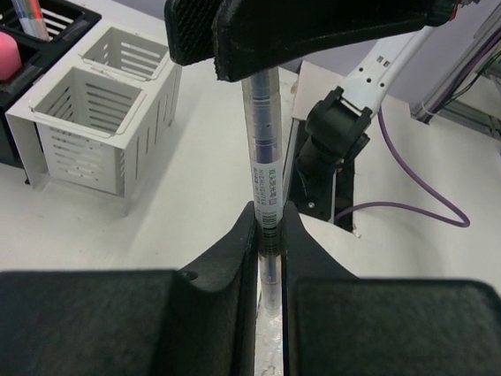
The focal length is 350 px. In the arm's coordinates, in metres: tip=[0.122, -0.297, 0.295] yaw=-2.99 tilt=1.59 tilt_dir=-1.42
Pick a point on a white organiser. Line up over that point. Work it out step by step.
White organiser: pixel (79, 145)
Going straight down, the gripper lands at: (185, 370)
Gap right in the image ≈ -0.150 m
Gap up in the image ≈ 0.168 m
Image right, in the arm's axes = (cos(yaw), sin(yaw)) = (cos(-2.99), sin(-2.99)) = (-0.989, -0.151)
Image up, in the arm's axes = (-sin(yaw), cos(yaw)) = (0.151, -0.989)
Move = gap right · image right + gap up · image up = -0.150 · (-0.989, -0.151) + 0.168 · (0.151, -0.989) = (0.174, -0.144) m
New position = tip + move = (0.122, -0.297) + (0.174, -0.144) = (0.296, -0.441) m
Distance to move = √(0.174² + (-0.144)²) = 0.226 m
Lined up before the move (within 0.02 m)? 0.226 ≥ 0.02, so no
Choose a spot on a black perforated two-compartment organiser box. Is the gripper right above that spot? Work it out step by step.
Black perforated two-compartment organiser box: pixel (69, 21)
Going straight down, the gripper lands at: (185, 370)
Gap right in the image ≈ -0.228 m
Gap up in the image ≈ 0.347 m
Image right, in the arm's axes = (cos(yaw), sin(yaw)) = (cos(-2.99), sin(-2.99)) = (-0.989, -0.151)
Image up, in the arm's axes = (-sin(yaw), cos(yaw)) = (0.151, -0.989)
Move = gap right · image right + gap up · image up = -0.228 · (-0.989, -0.151) + 0.347 · (0.151, -0.989) = (0.278, -0.309) m
New position = tip + move = (0.122, -0.297) + (0.278, -0.309) = (0.400, -0.606) m
Distance to move = √(0.278² + (-0.309)²) = 0.416 m
Lined up (within 0.02 m)? 0.416 ≥ 0.02, so no
